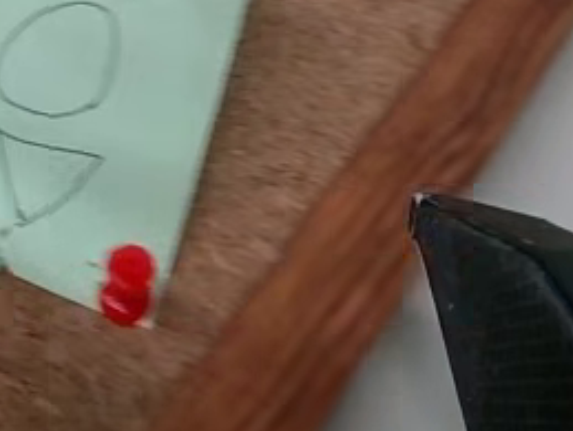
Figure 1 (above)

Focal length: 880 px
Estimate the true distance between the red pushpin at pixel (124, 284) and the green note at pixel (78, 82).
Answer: 1.4 in
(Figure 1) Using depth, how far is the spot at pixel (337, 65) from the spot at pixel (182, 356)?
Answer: 2.3 in
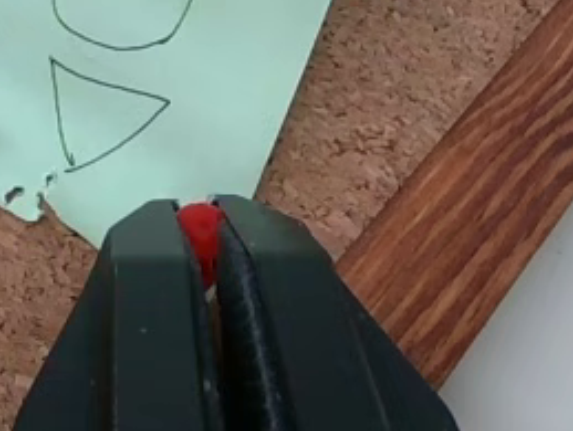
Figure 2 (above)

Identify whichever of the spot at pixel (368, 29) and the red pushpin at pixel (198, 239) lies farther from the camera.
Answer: The spot at pixel (368, 29)
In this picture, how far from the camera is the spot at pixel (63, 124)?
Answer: 4.3 in
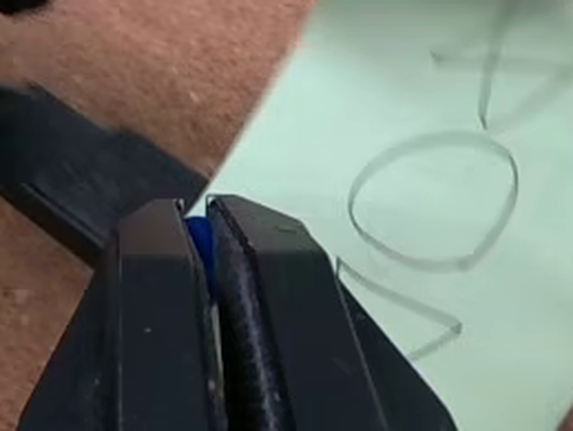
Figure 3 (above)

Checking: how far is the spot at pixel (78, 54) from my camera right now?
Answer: 9.9 in
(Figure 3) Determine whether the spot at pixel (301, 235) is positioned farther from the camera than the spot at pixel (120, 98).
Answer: No
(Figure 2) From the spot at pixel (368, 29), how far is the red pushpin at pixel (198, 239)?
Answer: 2.1 in
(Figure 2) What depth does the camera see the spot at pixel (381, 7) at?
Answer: 5.3 in
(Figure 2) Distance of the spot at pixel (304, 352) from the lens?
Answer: 2.8 in
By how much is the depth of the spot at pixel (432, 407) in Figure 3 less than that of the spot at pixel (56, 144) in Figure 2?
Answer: 1.5 in
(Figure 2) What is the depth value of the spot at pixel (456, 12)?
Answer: 5.4 in
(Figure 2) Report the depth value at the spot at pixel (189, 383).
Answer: 2.7 in
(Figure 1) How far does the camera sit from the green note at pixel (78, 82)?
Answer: 5.1 in
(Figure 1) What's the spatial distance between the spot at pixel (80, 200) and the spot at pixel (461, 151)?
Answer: 2.4 in
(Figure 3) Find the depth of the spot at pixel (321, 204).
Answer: 4.9 in
